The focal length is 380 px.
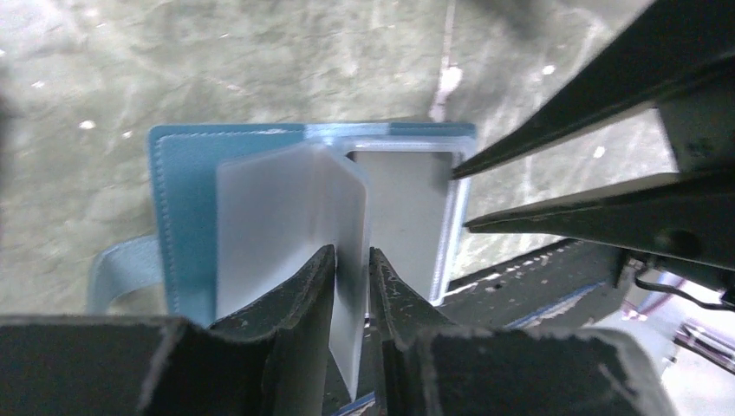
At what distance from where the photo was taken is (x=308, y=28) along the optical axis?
0.14 meters

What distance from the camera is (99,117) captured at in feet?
0.39

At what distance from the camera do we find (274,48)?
14.0 cm

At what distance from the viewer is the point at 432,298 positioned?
24.5 centimetres

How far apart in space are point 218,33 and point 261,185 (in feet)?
0.19

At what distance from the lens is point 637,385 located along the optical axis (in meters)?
0.03

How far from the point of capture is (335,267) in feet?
0.49

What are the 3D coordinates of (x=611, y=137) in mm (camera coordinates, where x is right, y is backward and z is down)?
(195, -295, -58)

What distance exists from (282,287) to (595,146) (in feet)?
0.93

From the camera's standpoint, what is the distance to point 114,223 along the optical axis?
0.13 m

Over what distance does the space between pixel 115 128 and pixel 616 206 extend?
158 mm

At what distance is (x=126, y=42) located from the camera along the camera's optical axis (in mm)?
117

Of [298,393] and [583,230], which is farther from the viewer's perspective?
[583,230]

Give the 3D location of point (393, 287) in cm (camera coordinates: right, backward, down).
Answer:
(0.7, -10.0, 2.1)

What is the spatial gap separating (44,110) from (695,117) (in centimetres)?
19.8

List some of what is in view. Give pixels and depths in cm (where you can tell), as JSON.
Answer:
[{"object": "frosted clear pocket leaf", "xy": [287, 209]}, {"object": "dark grey credit card", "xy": [401, 209], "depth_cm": 19.8}]

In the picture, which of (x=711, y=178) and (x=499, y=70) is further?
(x=499, y=70)

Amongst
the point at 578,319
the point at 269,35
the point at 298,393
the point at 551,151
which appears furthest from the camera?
the point at 578,319
